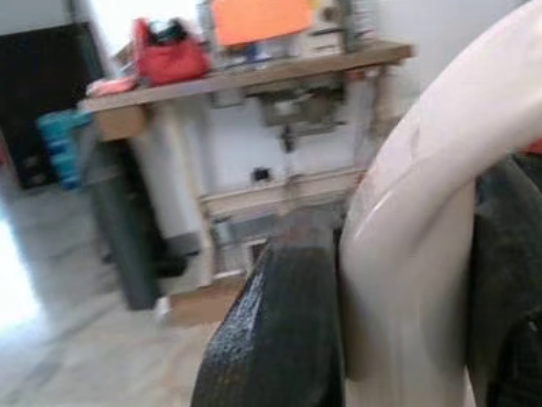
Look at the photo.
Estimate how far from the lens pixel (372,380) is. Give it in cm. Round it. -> 8cm
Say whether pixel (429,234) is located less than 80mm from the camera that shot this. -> yes
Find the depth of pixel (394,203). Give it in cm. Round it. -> 6cm
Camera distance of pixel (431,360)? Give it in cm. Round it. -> 8cm
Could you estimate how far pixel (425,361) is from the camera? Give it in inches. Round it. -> 3in
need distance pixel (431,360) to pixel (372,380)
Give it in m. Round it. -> 0.01m
